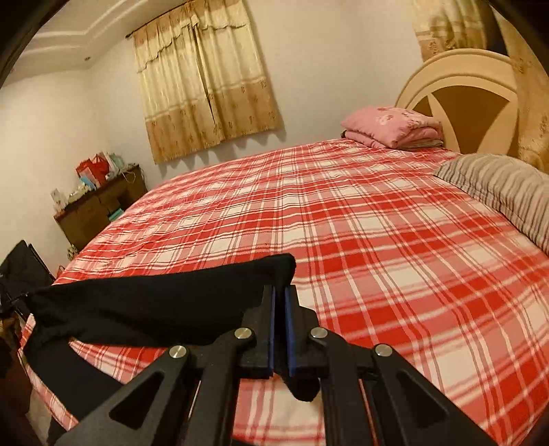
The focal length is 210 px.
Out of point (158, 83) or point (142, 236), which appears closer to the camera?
point (142, 236)

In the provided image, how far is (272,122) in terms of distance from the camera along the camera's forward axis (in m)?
1.927

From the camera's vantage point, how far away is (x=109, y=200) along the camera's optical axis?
1725 millimetres

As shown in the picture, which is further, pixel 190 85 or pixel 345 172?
pixel 190 85

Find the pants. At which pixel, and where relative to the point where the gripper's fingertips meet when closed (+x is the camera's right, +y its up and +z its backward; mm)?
(154, 301), offset (-141, -39, -76)

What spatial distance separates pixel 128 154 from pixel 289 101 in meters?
2.132

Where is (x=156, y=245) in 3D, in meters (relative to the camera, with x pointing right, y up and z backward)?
(-0.353, -0.027, -0.553)

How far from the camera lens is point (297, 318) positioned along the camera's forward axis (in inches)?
3.51

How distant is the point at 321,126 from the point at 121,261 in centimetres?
210.1

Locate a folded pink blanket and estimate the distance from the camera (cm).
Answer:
[395, 127], 79.3 cm

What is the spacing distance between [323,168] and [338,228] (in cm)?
43.5

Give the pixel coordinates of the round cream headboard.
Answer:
(456, 89)

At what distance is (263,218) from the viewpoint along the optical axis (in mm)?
533

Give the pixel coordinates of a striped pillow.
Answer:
[497, 185]

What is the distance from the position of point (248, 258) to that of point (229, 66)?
2159 millimetres

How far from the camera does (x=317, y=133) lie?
78.46 inches

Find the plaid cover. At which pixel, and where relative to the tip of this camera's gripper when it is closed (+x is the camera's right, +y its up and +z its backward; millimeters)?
(360,240), offset (160, 29, -252)

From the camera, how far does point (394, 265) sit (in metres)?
0.304

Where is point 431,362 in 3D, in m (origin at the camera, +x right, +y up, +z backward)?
(0.162, -0.131, -0.144)

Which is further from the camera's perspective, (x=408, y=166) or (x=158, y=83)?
(x=158, y=83)

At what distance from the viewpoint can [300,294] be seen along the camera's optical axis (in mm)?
308

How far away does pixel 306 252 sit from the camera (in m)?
0.387
